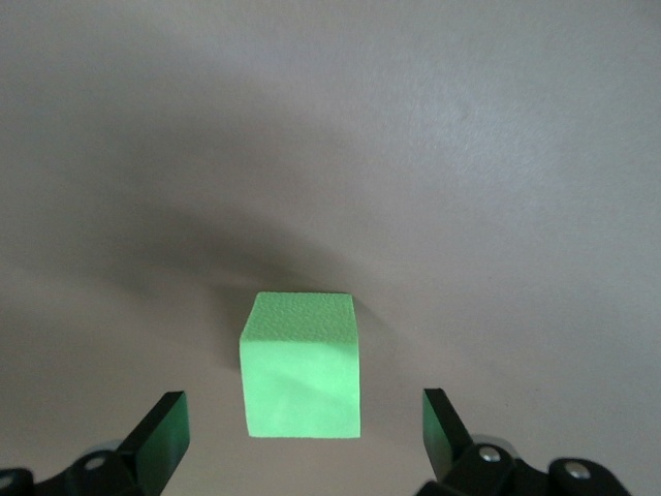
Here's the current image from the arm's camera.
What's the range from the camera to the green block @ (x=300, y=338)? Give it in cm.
I'd estimate 18.7 cm.
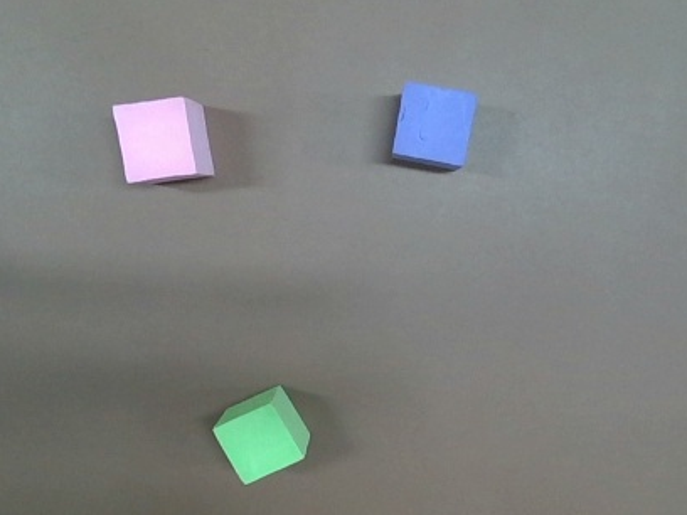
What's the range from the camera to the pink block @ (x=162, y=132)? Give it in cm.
I'd estimate 52.1 cm.
